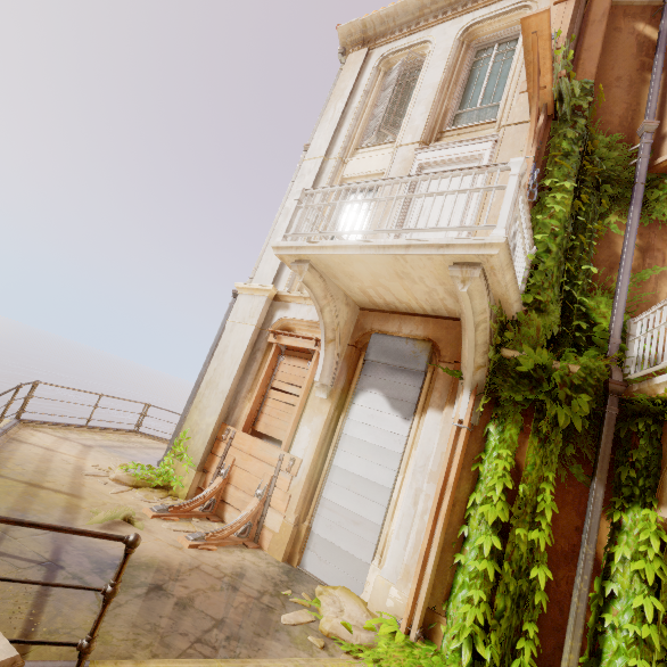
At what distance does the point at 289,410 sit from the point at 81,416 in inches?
2594

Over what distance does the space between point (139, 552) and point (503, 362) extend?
5.44 meters

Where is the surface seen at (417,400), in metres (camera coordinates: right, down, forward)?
(1.38, 1.10, 5.97)

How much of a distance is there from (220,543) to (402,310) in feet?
15.8

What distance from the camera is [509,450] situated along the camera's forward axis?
4780 mm

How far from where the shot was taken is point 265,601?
451 cm

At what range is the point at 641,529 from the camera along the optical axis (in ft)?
14.1

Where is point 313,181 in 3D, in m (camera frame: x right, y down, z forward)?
(-0.50, -3.82, 9.23)

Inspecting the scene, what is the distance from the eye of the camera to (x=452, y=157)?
7297mm

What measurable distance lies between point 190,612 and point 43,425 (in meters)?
7.65

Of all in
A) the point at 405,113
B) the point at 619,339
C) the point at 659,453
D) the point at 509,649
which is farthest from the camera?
the point at 405,113

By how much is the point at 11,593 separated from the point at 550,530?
5.69 metres

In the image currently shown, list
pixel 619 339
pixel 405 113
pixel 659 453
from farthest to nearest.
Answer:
pixel 405 113, pixel 619 339, pixel 659 453

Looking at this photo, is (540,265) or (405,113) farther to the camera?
(405,113)

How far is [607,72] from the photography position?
6.91 m

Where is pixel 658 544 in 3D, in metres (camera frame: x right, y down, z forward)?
(3.66, 2.38, 4.06)

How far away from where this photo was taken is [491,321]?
472 centimetres

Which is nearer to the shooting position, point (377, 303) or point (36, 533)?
point (36, 533)

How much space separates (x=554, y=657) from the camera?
437 cm

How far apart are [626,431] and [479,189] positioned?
3783mm

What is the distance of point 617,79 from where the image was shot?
22.4 feet

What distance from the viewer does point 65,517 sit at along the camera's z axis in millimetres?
4869

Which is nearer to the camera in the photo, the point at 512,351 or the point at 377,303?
the point at 512,351
